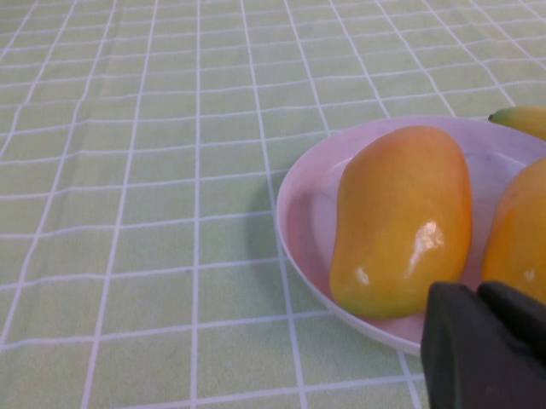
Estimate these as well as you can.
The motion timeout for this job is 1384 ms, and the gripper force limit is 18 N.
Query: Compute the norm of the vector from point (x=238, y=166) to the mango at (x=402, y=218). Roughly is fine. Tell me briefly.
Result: Measured point to point, point (x=238, y=166) and the mango at (x=402, y=218) are 0.16 metres apart.
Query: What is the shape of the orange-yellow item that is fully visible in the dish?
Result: A rounded, elongated oval
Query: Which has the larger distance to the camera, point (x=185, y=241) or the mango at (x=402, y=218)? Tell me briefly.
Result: Between point (x=185, y=241) and the mango at (x=402, y=218), the one lying at greater depth is point (x=185, y=241).
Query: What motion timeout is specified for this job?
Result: The specified motion timeout is 1384 ms.
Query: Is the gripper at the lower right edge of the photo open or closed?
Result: The gripper appears to be closed, or very nearly so, as its dark fingers are close together.
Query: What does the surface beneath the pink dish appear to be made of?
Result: The surface appears to be made of square tiles with light grout lines.
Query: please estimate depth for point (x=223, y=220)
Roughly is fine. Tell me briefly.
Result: From where the picture was taken, point (x=223, y=220) is about 0.32 metres away.
